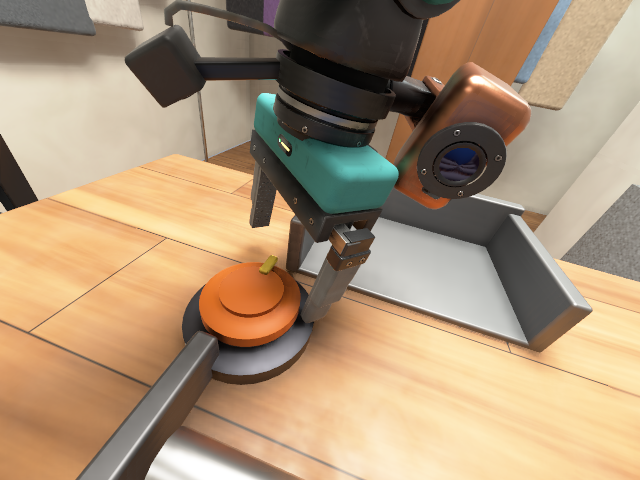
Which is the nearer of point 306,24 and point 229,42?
point 306,24

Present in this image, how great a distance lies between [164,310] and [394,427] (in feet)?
0.650

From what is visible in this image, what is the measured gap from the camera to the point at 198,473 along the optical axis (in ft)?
0.350

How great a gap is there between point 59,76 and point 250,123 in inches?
77.91

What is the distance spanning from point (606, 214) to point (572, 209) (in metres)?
0.358

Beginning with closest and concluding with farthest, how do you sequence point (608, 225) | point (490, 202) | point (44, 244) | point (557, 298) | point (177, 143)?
point (557, 298) → point (44, 244) → point (490, 202) → point (608, 225) → point (177, 143)

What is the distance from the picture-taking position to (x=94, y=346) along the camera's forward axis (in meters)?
0.180

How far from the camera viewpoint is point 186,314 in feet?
0.639

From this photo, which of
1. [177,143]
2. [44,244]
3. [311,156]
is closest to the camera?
[311,156]

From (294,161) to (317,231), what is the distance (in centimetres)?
4.5

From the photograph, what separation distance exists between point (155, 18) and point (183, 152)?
0.898 m

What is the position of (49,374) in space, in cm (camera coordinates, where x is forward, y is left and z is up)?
(16.2, 17.5, -8.7)

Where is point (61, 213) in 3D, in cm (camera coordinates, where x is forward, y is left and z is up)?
(28.9, 29.9, 3.1)

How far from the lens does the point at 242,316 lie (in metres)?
0.174

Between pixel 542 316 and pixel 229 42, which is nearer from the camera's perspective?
pixel 542 316

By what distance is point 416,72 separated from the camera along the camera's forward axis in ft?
4.902

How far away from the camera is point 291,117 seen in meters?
0.133

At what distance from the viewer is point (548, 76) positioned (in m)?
1.489

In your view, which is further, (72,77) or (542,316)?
(72,77)

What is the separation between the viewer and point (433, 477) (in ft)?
0.493

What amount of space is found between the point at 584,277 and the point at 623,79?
2991 millimetres

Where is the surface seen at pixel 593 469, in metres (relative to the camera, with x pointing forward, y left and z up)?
(0.166, -0.182, -0.153)

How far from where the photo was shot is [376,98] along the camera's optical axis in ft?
0.404
